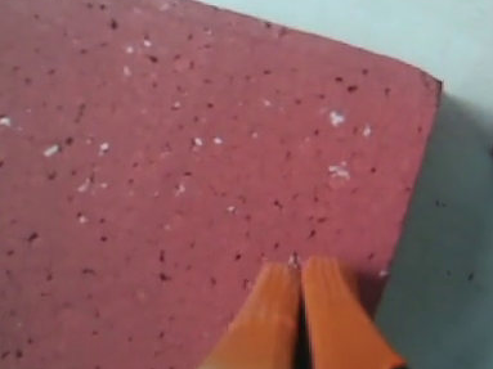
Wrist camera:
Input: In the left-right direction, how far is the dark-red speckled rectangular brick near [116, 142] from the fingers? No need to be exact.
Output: 4 cm left
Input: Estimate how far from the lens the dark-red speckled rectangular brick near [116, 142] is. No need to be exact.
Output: 14 cm
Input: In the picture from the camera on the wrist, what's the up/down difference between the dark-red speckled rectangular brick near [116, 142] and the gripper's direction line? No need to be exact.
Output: 2 cm up
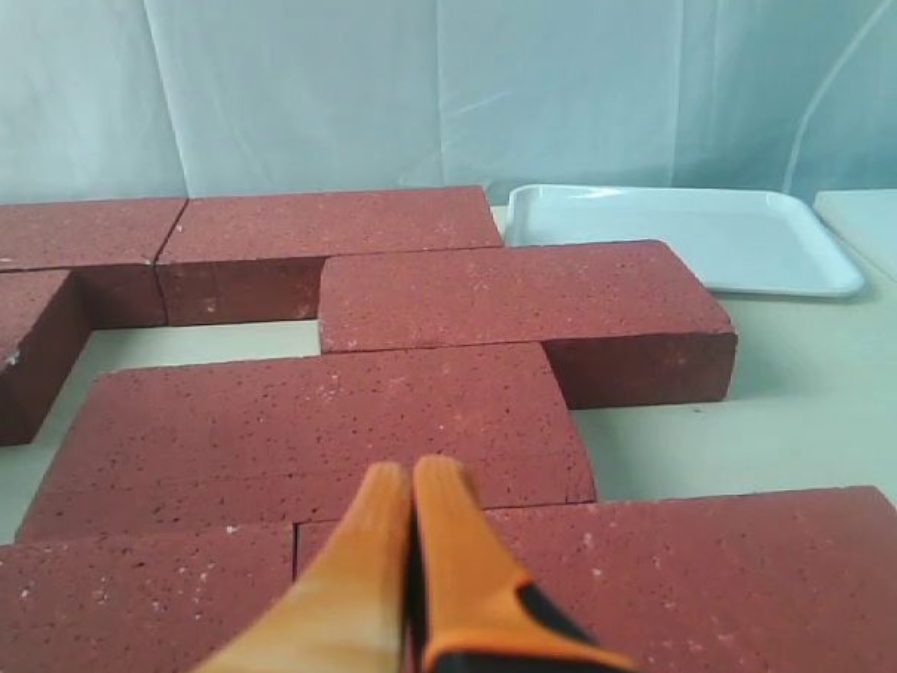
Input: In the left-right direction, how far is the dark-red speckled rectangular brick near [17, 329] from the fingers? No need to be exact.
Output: 23 cm left
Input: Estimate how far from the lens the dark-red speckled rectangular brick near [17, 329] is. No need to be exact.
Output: 43 cm
